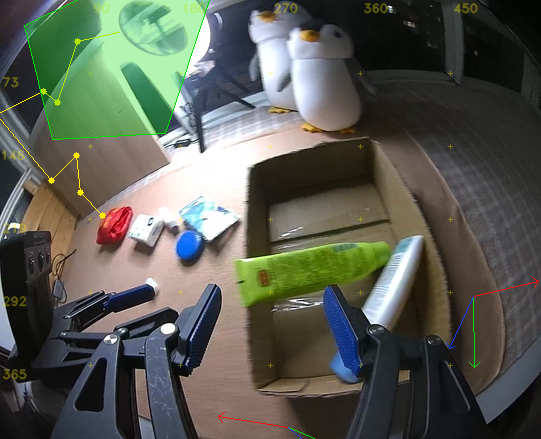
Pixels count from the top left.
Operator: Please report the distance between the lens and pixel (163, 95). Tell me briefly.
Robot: The depth is 41.7 centimetres.
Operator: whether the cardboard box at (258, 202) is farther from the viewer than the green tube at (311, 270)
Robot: yes
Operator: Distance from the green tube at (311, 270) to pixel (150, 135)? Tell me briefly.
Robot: Around 51.6 centimetres, point to point.
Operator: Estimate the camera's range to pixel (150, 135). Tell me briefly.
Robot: About 43.4 centimetres.
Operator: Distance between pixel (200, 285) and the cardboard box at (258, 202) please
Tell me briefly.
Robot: They're about 14.3 centimetres apart.
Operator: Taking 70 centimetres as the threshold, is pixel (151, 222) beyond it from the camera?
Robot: no
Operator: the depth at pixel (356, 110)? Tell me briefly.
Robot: Around 29.2 centimetres.
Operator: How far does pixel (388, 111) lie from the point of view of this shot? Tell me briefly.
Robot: Approximately 33.9 centimetres.
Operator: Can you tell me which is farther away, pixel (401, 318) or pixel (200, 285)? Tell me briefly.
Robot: Pixel (200, 285) is more distant.
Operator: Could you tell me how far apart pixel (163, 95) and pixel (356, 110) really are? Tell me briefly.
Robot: Approximately 48.0 centimetres.
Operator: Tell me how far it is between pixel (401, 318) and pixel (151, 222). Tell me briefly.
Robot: It's about 41.3 centimetres.
